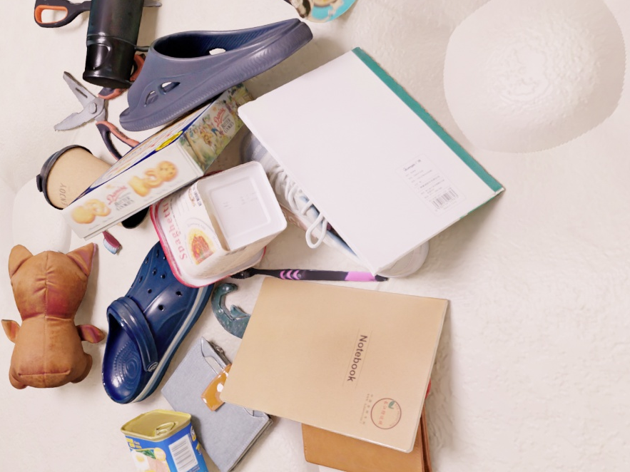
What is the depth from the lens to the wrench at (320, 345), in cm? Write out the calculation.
Edge pixels: (241, 340), (434, 365)
Actual span across the line of sight ~ 20.7 cm
Span in the image = sqrt((434 - 241)**2 + (365 - 340)**2) = 195 px
Focal length ~ 650 px
Depth = focal length * actual span / span in the image = 650 * 20.7 / 195 = 69.0 cm
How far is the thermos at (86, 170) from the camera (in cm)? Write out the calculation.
Edge pixels: (46, 160), (137, 226)
Actual span across the line of sight ~ 14.9 cm
Span in the image = sqrt((137 - 46)**2 + (226 - 160)**2) = 112 px
Depth = focal length * actual span / span in the image = 650 * 14.9 / 112 = 86.5 cm
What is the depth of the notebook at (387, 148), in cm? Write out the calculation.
Edge pixels: (305, 74), (438, 235)
Actual span across the line of sight ~ 19.5 cm
Span in the image = sqrt((438 - 305)**2 + (235 - 74)**2) = 209 px
Depth = focal length * actual span / span in the image = 650 * 19.5 / 209 = 60.6 cm
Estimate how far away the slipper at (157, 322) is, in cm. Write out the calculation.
Edge pixels: (159, 242), (120, 403)
Actual span across the line of sight ~ 20.3 cm
Span in the image = sqrt((159 - 120)**2 + (403 - 242)**2) = 166 px
Depth = focal length * actual span / span in the image = 650 * 20.3 / 166 = 79.5 cm
